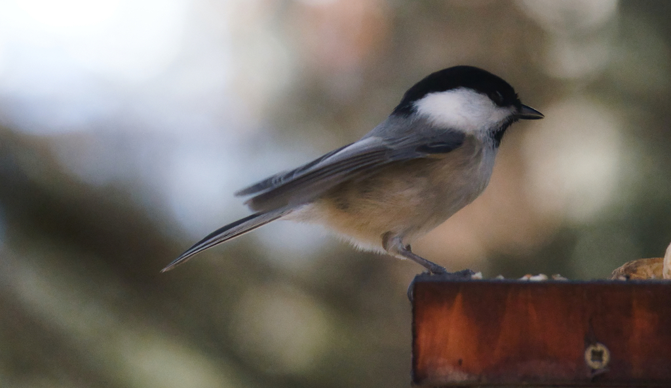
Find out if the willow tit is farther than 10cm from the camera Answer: Yes
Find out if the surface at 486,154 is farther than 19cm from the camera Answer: Yes
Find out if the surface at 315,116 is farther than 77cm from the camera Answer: No
